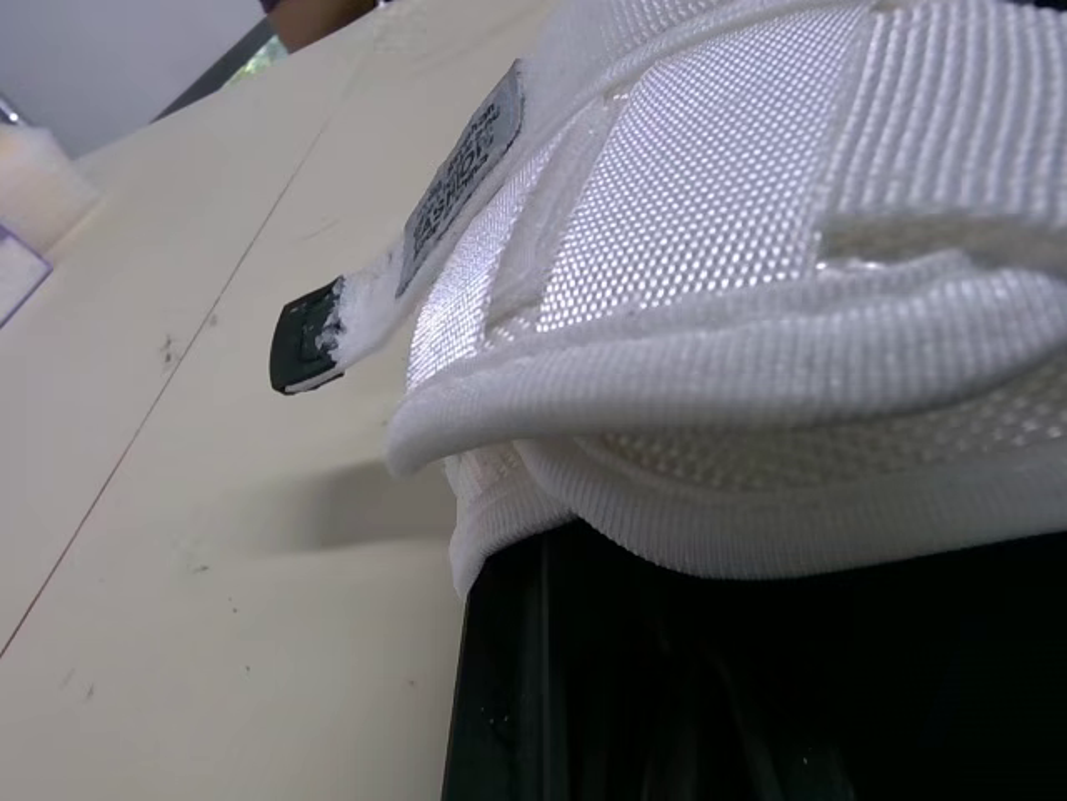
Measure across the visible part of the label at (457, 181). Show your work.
True size ≈ 3.5 cm
Edges: (403, 263), (519, 88)
Size in the image = √((519 − 403)² + (263 − 88)²) = 210 px
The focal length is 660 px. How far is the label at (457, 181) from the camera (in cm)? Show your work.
Depth = focal length × true size ÷ size in the image = 660 × 3.5 ÷ 210 = 11.0 cm
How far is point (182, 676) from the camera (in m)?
0.13
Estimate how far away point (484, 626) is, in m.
0.06
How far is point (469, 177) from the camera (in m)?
0.10
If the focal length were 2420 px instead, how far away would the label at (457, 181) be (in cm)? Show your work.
Depth = focal length × true size ÷ size in the image = 2420 × 3.5 ÷ 210 = 40.3 cm
